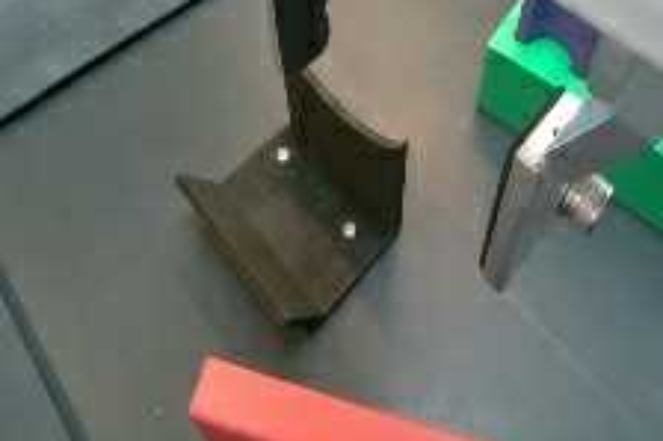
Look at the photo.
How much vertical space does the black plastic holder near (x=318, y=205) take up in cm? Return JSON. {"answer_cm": 6.2}
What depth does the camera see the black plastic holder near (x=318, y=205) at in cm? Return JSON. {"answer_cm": 34.7}
